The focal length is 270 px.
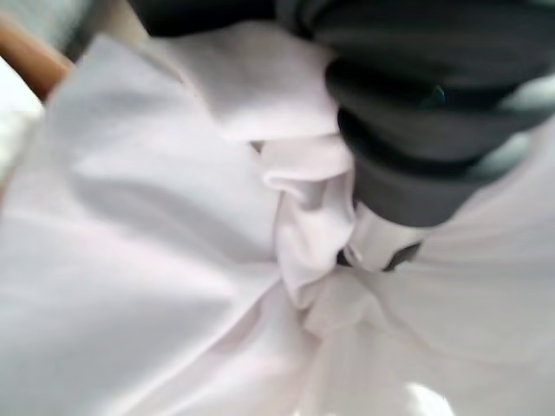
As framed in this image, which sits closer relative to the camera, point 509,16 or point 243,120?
point 509,16

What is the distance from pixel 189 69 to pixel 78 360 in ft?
0.41

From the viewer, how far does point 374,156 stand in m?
0.07

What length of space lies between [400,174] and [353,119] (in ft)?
0.07

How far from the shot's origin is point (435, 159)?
6.9cm

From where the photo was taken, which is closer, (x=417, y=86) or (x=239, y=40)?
(x=239, y=40)

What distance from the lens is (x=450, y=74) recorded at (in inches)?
2.18

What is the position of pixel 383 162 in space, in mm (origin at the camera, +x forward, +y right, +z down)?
(74, 28, -17)

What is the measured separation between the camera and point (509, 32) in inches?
1.57

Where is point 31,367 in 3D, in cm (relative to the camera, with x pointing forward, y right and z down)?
(11.2, -10.4, 6.0)

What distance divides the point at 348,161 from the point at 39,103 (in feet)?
1.64

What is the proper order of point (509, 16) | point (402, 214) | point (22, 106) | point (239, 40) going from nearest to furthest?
point (509, 16)
point (239, 40)
point (402, 214)
point (22, 106)

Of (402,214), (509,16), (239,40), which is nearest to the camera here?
(509,16)

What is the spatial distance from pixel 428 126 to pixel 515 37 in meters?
0.02

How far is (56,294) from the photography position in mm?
111

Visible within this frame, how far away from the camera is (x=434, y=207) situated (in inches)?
3.38

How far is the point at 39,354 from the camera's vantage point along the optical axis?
0.376 feet

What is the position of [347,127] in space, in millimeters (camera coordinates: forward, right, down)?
(77, 18, -27)

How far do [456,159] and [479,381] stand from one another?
0.10m

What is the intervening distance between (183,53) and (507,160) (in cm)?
8.7

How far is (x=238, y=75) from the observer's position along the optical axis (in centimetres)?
7.3

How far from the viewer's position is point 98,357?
0.370 ft

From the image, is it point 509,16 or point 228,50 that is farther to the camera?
point 228,50
